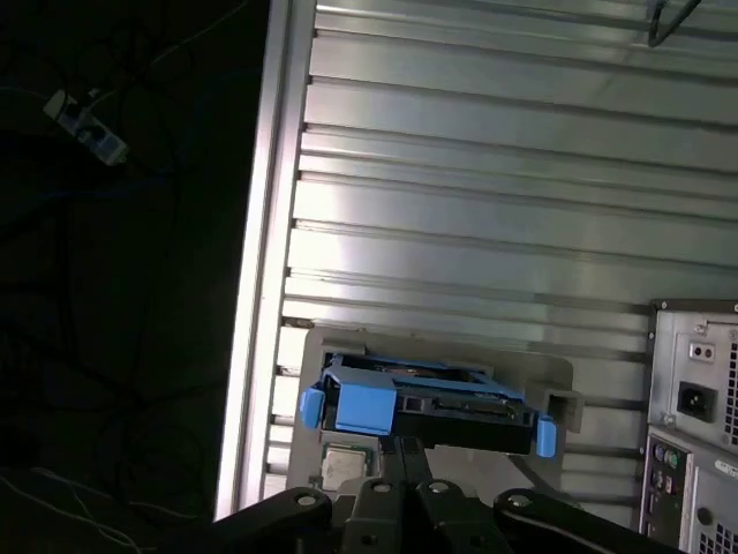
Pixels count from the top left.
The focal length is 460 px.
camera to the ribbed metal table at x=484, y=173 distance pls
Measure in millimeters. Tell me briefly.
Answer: Its depth is about 374 mm.
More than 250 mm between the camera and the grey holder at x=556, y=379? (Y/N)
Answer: Y
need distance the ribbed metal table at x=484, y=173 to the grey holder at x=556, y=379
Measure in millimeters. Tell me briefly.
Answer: About 177 mm apart.
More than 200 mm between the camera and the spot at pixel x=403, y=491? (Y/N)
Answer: N
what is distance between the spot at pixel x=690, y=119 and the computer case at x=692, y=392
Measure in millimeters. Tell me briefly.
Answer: 225 mm
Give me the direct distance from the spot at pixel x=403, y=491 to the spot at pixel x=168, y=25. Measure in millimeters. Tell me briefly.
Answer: Close to 1402 mm.
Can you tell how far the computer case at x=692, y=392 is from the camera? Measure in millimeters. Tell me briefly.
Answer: 334 mm or so.
